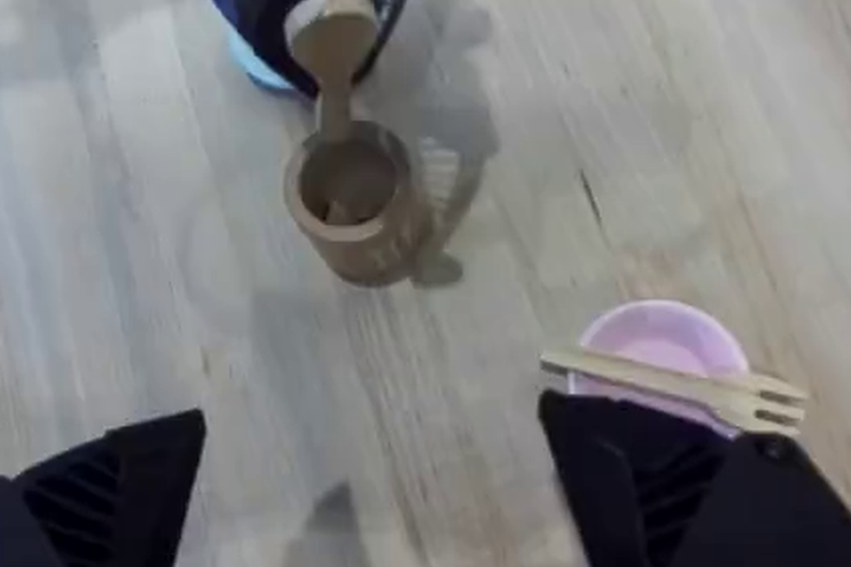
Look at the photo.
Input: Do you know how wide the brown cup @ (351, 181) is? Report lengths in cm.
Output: Approximately 5 centimetres
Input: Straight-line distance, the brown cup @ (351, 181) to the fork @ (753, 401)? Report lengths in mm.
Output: Approximately 205 millimetres
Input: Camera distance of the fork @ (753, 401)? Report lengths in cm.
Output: Approximately 32 centimetres
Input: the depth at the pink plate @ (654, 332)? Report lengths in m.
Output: Approximately 0.34 metres
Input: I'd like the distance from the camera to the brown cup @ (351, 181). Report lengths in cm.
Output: Approximately 35 centimetres
